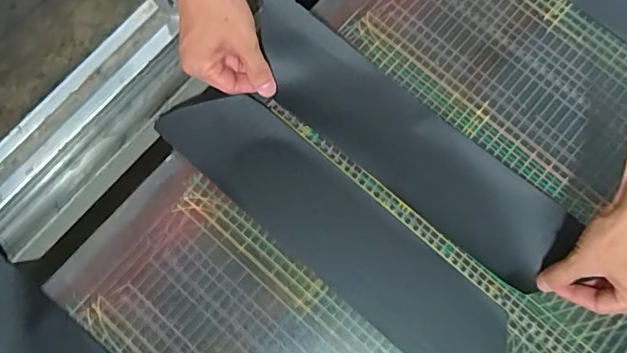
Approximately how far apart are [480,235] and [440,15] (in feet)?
0.79

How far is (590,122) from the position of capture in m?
0.47

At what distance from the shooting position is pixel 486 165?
471 mm

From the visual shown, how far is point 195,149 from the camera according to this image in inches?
19.80

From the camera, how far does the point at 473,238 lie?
46.4 centimetres

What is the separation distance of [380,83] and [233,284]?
0.818 ft

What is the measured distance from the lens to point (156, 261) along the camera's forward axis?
0.49m

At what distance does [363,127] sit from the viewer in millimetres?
492

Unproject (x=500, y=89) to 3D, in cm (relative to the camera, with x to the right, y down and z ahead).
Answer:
(19.7, -9.1, 49.0)

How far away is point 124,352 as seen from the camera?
48.1cm

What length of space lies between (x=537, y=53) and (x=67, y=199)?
0.51 meters

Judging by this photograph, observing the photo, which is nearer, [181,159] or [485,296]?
[485,296]

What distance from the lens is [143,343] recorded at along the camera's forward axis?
0.48 metres

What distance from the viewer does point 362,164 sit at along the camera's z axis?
0.49 meters

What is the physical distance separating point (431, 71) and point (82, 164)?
37.3 centimetres

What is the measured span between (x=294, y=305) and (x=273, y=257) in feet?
0.17

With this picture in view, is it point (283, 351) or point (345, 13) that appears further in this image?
point (345, 13)

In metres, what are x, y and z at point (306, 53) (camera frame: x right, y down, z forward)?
(-0.005, -0.126, 0.494)

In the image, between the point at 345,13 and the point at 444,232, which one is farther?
the point at 345,13

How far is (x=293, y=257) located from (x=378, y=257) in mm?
84

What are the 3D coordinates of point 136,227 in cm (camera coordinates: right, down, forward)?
(-17.3, 5.0, 49.7)
